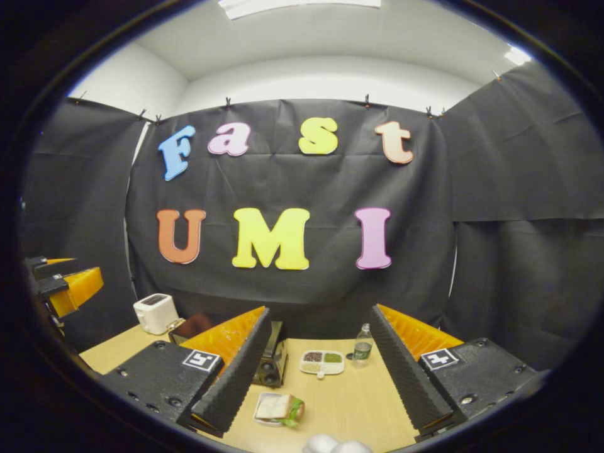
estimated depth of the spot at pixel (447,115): 756 millimetres
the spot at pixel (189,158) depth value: 907 millimetres
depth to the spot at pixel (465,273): 691 millimetres
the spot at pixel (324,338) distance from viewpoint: 836 millimetres
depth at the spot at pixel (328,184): 896 millimetres
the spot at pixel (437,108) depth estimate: 871 millimetres
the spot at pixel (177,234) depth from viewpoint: 881 millimetres
